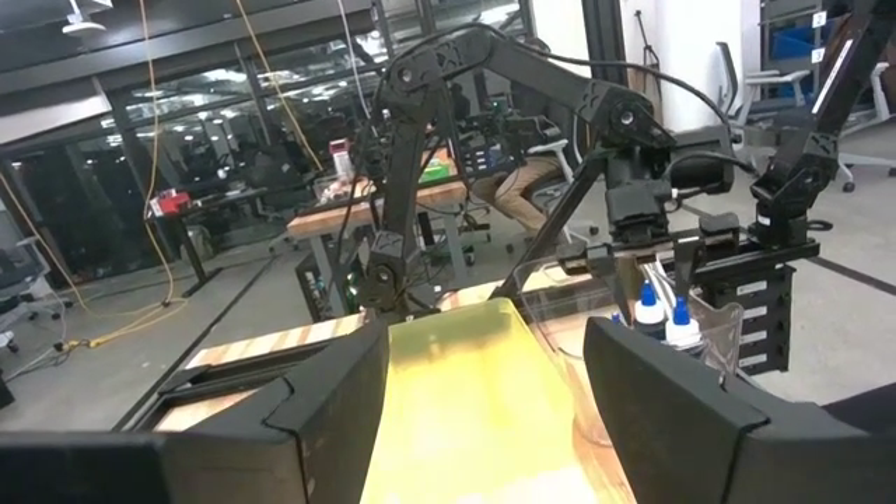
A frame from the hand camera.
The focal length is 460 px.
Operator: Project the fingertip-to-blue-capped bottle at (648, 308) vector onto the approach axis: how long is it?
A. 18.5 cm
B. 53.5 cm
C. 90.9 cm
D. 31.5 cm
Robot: D
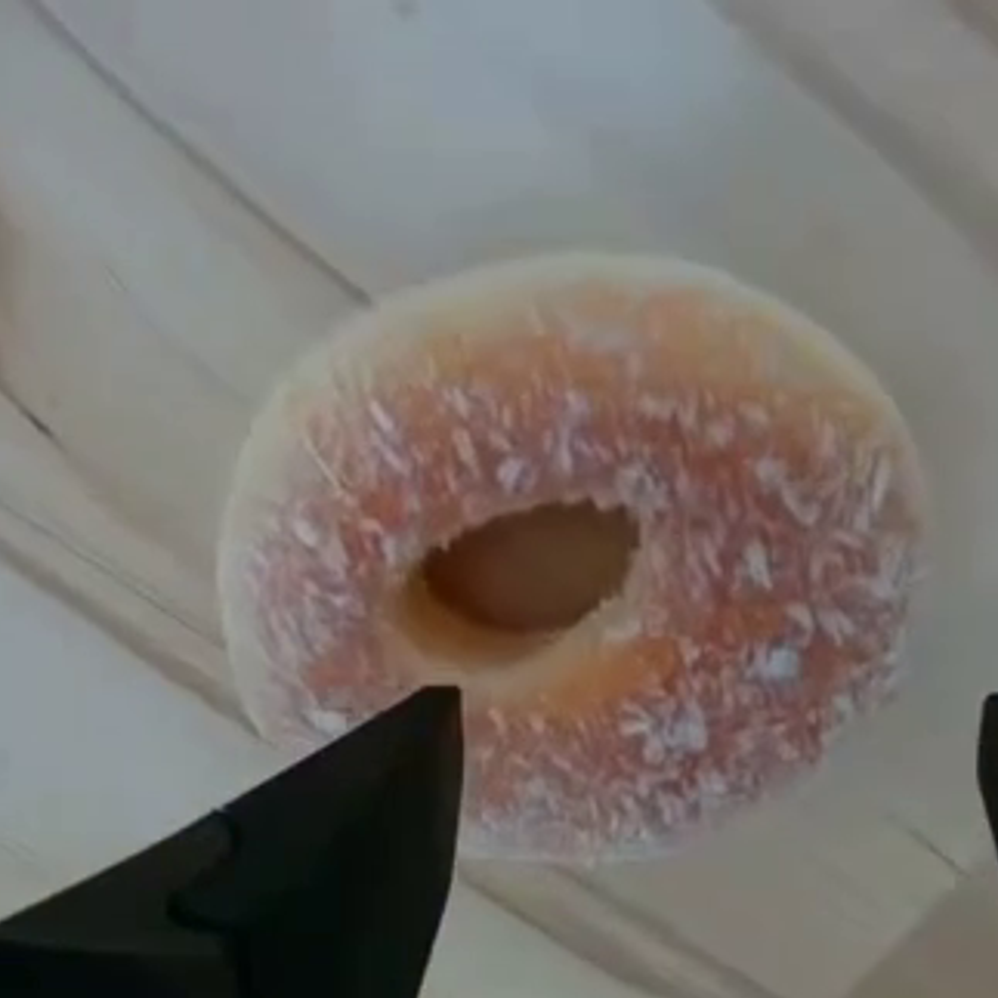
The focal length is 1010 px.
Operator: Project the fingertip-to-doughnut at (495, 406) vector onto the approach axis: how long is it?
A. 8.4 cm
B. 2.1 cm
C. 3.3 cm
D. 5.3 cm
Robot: B
